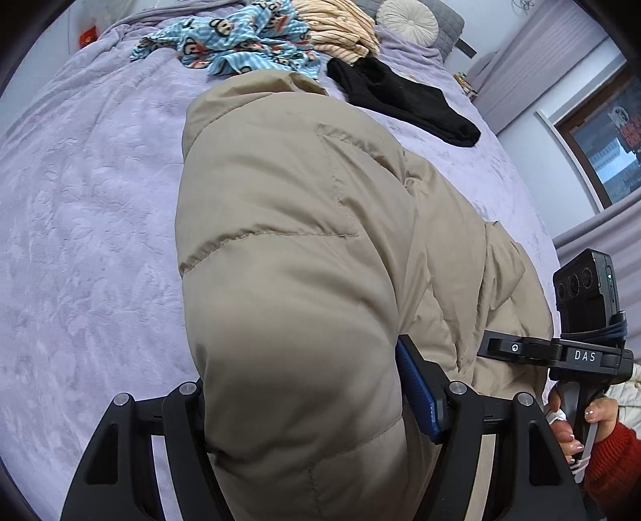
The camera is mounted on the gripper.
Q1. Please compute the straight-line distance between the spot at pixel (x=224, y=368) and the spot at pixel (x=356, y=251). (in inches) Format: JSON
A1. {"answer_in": 2.2}

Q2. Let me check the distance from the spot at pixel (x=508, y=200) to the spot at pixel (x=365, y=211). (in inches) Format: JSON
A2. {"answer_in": 29.5}

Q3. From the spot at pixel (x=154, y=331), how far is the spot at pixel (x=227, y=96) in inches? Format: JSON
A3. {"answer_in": 7.9}

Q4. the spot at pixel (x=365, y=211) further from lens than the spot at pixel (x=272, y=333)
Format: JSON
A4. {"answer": true}

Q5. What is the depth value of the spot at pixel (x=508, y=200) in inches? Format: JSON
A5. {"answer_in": 22.5}

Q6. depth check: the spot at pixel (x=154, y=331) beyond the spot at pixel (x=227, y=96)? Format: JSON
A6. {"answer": true}

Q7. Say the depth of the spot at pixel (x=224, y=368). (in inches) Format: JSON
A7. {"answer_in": 2.4}

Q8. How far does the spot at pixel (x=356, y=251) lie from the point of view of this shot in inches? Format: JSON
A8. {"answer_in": 3.4}

